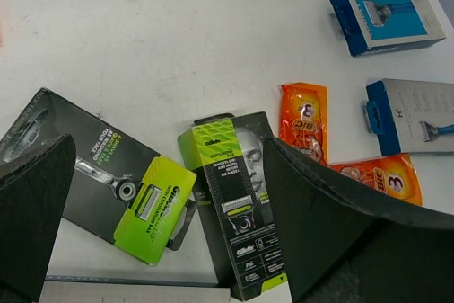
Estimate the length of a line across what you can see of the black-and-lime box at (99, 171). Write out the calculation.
Physical size ~ 9.4 cm
Edge pixels: (72, 221), (121, 132)
Size in the image = sqrt((121 - 72)**2 + (221 - 132)**2) = 102 px
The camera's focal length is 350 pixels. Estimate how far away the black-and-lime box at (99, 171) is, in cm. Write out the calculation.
Depth = focal length * physical size / size in the image = 350 * 9.4 / 102 = 32.3 cm
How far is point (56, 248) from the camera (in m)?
0.35
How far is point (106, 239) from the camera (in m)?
0.32
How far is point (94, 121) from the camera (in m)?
0.35
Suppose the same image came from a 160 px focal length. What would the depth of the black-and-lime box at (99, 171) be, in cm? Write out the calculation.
Depth = focal length * physical size / size in the image = 160 * 9.4 / 102 = 14.7 cm
